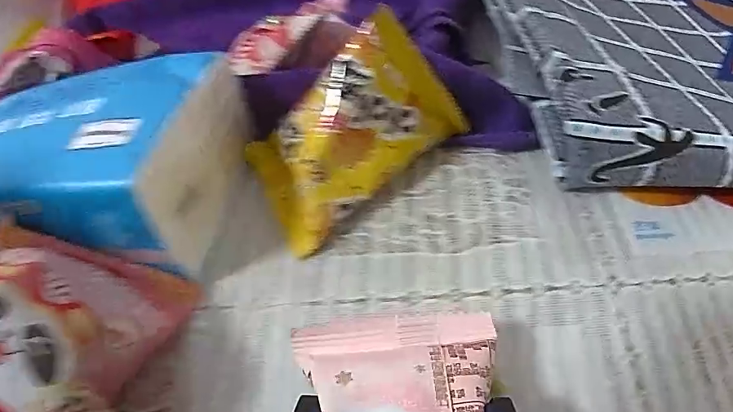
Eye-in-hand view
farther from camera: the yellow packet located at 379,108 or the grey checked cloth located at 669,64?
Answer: grey checked cloth
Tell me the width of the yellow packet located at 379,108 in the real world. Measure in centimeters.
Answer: 4.5
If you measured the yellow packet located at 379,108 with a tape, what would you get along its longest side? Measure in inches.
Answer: 3.2
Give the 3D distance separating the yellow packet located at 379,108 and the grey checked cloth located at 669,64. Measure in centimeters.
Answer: 15.7
